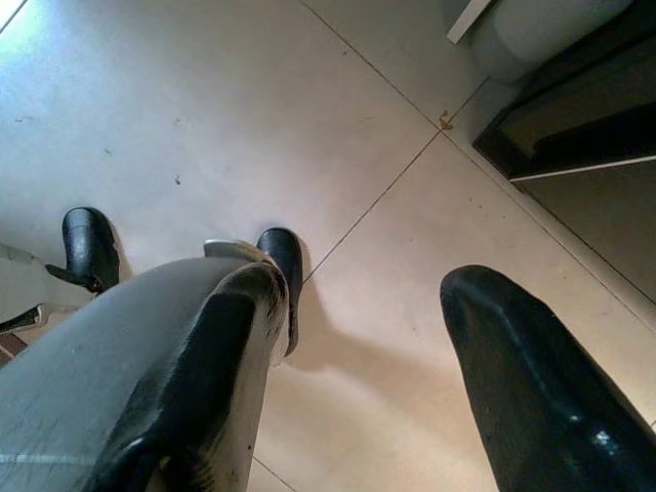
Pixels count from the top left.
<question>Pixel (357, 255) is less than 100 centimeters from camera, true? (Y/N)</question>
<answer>Y</answer>
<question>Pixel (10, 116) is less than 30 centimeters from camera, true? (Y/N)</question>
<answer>N</answer>
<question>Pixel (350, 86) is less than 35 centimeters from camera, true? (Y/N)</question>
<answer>N</answer>
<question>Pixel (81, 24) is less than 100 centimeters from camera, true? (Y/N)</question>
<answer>Y</answer>
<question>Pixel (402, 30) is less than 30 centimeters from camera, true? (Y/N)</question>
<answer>N</answer>
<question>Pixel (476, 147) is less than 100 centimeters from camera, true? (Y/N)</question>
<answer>Y</answer>
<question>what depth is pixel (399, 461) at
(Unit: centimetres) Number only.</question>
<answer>70.3</answer>
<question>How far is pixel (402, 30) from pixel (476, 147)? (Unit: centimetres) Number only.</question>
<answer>20.8</answer>
